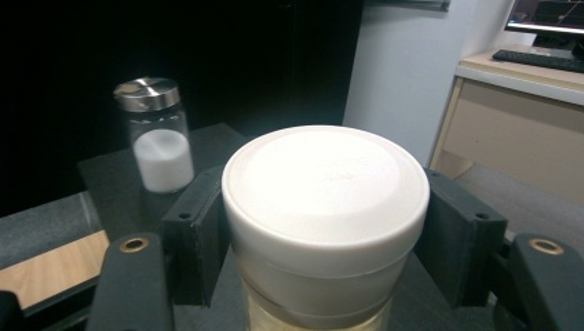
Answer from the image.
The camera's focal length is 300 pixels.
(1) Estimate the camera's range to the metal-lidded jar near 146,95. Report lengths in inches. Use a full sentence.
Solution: The metal-lidded jar near 146,95 appears at a camera distance of 9.7 in.
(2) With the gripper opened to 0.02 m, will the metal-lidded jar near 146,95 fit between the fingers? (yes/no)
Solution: no
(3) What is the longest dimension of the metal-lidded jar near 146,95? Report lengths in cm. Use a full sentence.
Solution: A ruler laid along the metal-lidded jar near 146,95 would read about 11.3 cm.
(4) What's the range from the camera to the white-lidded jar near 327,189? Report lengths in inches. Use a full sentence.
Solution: From the lens, the white-lidded jar near 327,189 is about 3.1 in away.
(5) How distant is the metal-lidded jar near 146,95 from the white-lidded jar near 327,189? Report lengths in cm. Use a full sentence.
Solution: The distance separating the white-lidded jar near 327,189 and the metal-lidded jar near 146,95 is roughly 22.0 cm.
